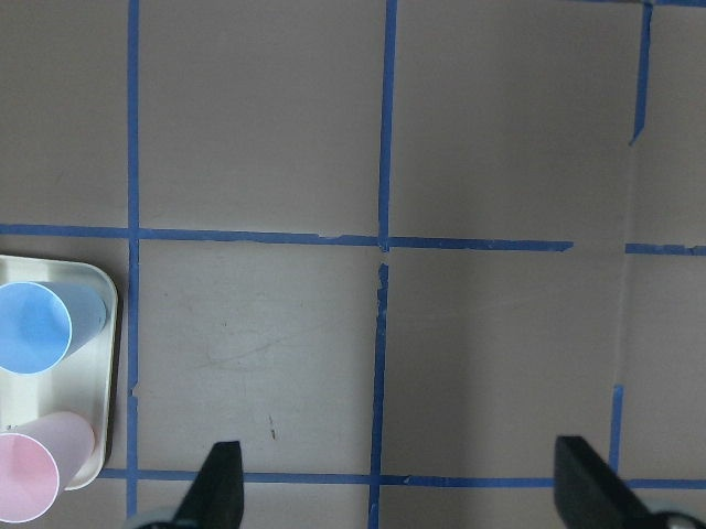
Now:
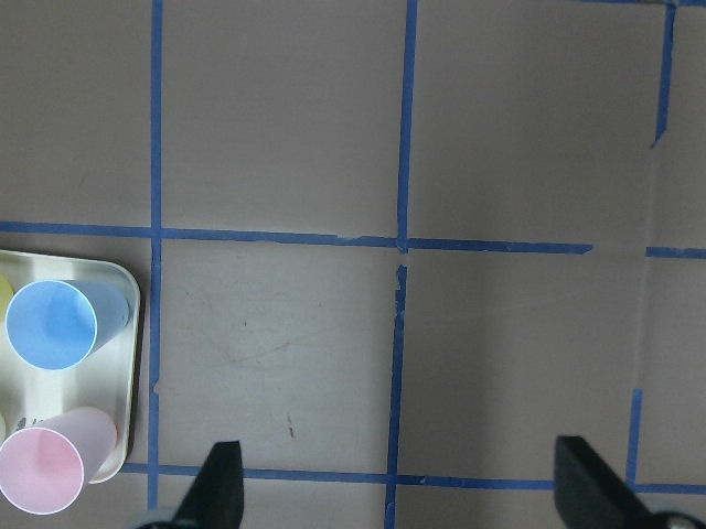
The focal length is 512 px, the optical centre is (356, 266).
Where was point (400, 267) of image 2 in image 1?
[382, 266]
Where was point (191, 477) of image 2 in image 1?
[175, 481]
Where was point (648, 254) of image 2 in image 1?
[627, 250]
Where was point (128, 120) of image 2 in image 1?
[104, 118]
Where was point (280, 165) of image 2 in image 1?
[260, 164]
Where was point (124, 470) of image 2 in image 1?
[102, 475]
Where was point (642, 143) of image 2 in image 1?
[621, 141]
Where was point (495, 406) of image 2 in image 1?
[478, 404]
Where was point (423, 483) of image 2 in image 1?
[406, 483]
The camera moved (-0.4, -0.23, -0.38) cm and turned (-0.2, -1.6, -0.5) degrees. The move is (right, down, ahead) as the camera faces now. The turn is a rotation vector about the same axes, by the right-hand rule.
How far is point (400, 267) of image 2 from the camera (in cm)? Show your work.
Same point in image 1: (382, 266)
Lens distortion: small
With the camera's turn undone = (382, 266) rotated by (0.2, 1.6, 0.5) degrees = (396, 265)
Disparity in x = 396 − 400 = -4 px, too small to triangulate
Depth by eye ≈ 50.1 cm
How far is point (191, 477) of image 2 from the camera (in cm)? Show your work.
Same point in image 1: (175, 481)
Lens distortion: small
With the camera's turn undone = (175, 481) rotated by (0.2, 1.6, 0.5) degrees = (189, 475)
Disparity in x = 189 − 191 = -2 px, too small to triangulate
Depth by eye ≈ 52.0 cm
